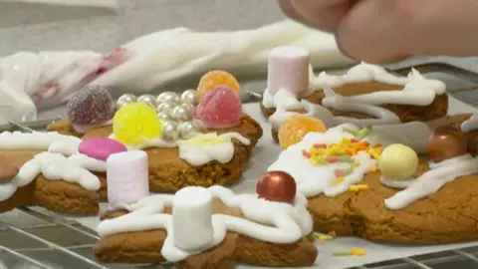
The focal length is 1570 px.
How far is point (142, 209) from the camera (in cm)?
49.6
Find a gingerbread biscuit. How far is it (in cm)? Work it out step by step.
Position in the image: (172, 134)
Endpoints: (53, 123), (256, 142)
Size in the image = √((256 - 53)² + (142 - 123)²) = 204 px
Actual size ≈ 7.2 cm
Depth = focal length × actual size / size in the image = 1570 × 7.2 / 204 = 55.4 cm
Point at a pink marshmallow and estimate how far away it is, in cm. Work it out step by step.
Position in the image: (126, 178)
Endpoints: (119, 207), (133, 150)
Size in the image = √((133 - 119)² + (207 - 150)²) = 59 px
Actual size ≈ 1.9 cm
Depth = focal length × actual size / size in the image = 1570 × 1.9 / 59 = 50.6 cm
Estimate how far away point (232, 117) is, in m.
0.568
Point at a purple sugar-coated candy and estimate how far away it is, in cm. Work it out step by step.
Position in the image: (91, 106)
Endpoints: (67, 112), (114, 101)
Size in the image = √((114 - 67)² + (112 - 101)²) = 48 px
Actual size ≈ 1.7 cm
Depth = focal length × actual size / size in the image = 1570 × 1.7 / 48 = 55.6 cm
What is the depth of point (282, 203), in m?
0.493
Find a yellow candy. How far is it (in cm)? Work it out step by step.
Position in the image: (136, 124)
Endpoints: (113, 127), (160, 122)
Size in the image = √((160 - 113)² + (127 - 122)²) = 47 px
Actual size ≈ 1.7 cm
Depth = focal length × actual size / size in the image = 1570 × 1.7 / 47 = 56.8 cm
